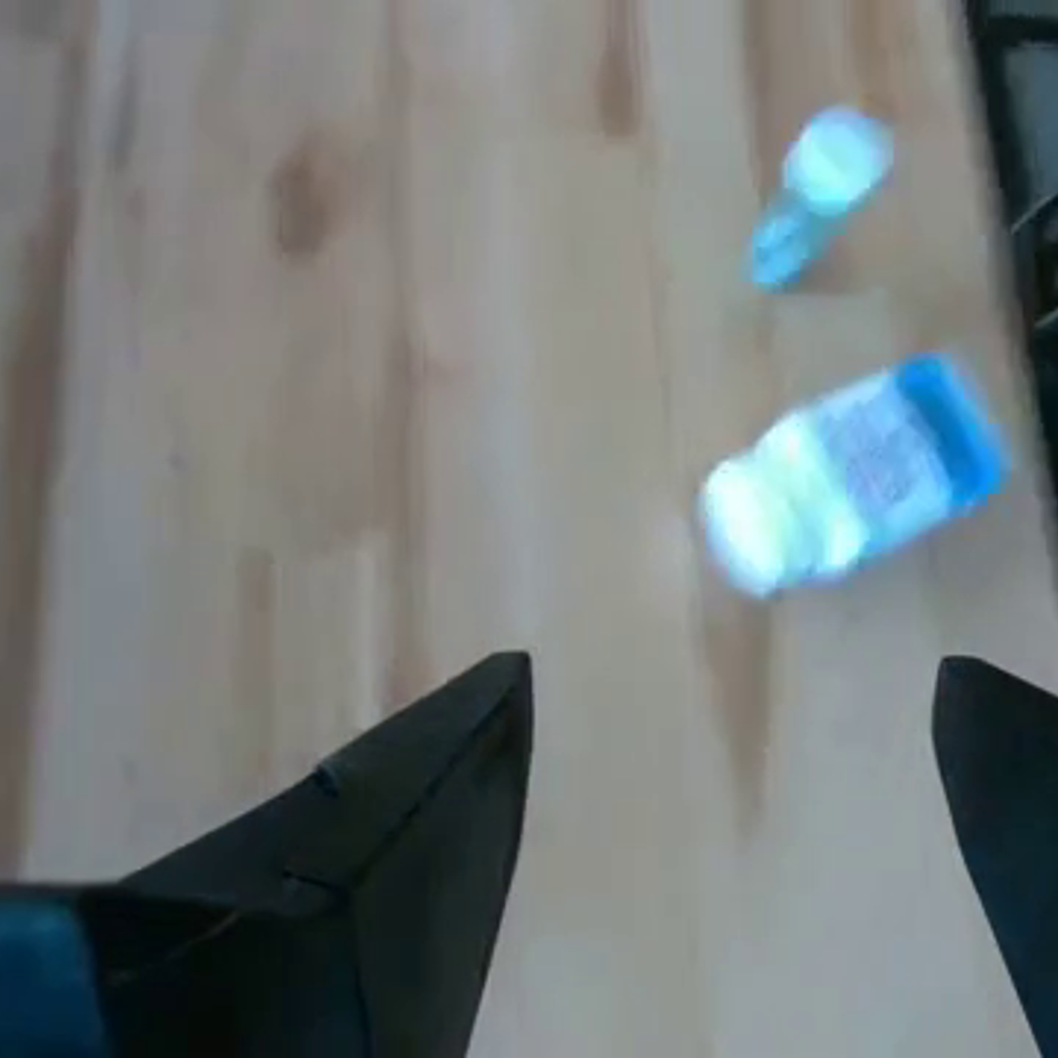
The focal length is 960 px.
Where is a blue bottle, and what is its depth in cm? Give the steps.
Position in the image: (877, 459)
Opposite edges: (711, 549), (982, 408)
Span in the image = √((982 − 711)² + (549 − 408)²) = 305 px
Real span ≈ 9.5 cm
Distance = focal length × real span / span in the image = 960 × 9.5 / 305 = 29.9 cm
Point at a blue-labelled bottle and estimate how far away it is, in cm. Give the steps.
Position in the image: (839, 163)
Opposite edges: (782, 177), (841, 221)
Span in the image = √((841 − 782)² + (221 − 177)²) = 74 px
Real span ≈ 2.2 cm
Distance = focal length × real span / span in the image = 960 × 2.2 / 74 = 28.5 cm
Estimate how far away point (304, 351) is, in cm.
29.2
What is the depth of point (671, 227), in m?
0.332
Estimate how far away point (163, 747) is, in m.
0.257
